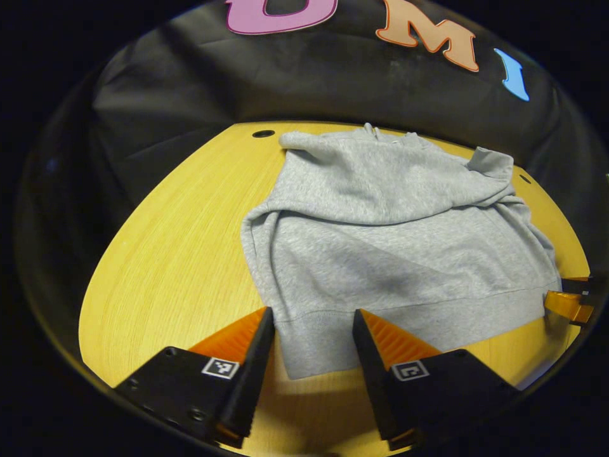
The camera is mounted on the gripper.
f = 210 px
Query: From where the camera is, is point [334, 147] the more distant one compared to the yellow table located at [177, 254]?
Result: yes
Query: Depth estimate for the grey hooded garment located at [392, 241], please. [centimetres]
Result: roughly 19 centimetres
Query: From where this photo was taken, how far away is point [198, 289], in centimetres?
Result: roughly 16 centimetres
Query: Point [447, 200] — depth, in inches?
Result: roughly 8 inches
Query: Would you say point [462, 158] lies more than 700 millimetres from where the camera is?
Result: no
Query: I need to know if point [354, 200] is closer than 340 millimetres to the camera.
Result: yes
